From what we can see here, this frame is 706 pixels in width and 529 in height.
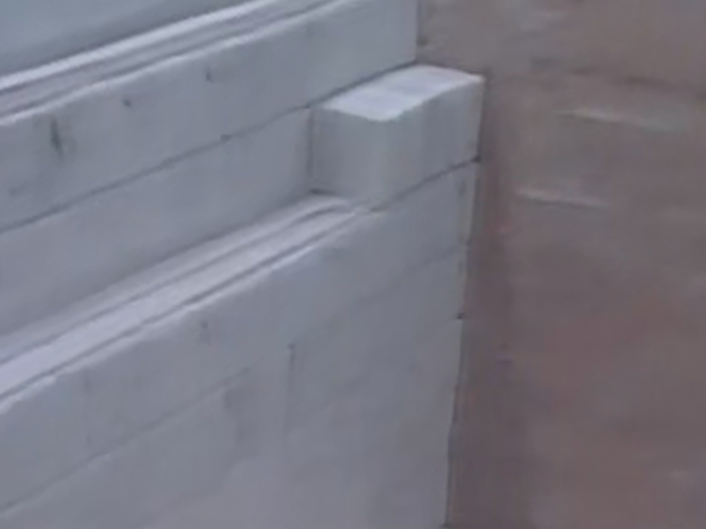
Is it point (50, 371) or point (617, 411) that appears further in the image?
point (617, 411)

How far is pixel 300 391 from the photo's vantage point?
1.492m

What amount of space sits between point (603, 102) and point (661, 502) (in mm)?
480

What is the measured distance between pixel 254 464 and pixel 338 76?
448mm

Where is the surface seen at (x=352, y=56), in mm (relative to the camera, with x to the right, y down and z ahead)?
(0, -233, 1506)

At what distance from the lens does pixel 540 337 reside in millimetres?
1632

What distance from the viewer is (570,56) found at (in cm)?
153.0

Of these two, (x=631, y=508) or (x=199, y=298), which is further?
(x=631, y=508)

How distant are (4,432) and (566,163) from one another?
0.733m

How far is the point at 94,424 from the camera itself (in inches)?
50.10

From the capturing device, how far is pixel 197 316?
1348 mm

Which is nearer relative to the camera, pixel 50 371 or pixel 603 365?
pixel 50 371

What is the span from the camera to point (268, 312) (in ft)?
4.671

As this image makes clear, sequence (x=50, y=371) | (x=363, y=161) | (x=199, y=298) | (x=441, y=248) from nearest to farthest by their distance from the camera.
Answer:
(x=50, y=371), (x=199, y=298), (x=363, y=161), (x=441, y=248)

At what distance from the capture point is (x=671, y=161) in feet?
4.817

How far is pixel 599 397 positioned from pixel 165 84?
0.639 meters

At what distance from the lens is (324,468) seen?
1551 millimetres

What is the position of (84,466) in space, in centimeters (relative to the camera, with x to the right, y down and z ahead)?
(-26.3, 19.8, 128.0)

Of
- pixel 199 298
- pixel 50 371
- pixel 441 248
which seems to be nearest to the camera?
pixel 50 371

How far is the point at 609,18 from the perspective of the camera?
1485 mm

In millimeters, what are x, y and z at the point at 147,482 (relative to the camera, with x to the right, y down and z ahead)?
(-213, 226, 1353)

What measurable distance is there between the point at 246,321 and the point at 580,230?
431 mm

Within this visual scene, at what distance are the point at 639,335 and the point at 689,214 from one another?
16.2 cm
